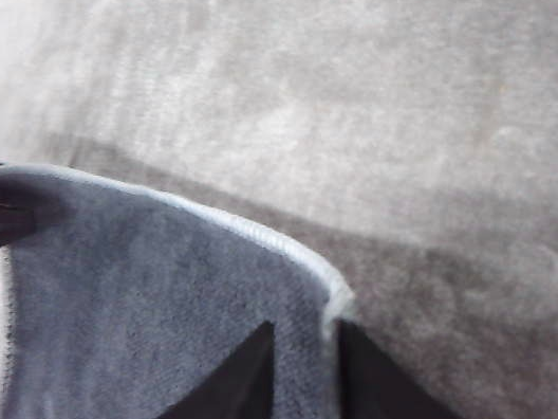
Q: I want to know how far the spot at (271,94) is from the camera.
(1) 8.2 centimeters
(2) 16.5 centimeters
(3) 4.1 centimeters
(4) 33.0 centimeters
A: 2
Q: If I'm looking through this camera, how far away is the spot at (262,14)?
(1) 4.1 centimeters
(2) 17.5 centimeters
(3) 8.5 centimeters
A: 2
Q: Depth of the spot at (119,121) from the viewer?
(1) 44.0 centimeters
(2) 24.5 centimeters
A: 2
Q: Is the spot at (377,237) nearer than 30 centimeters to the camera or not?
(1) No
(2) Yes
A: 2
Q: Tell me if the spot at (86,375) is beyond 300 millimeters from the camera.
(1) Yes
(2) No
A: 2
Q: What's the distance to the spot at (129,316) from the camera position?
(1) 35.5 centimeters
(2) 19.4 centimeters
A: 2
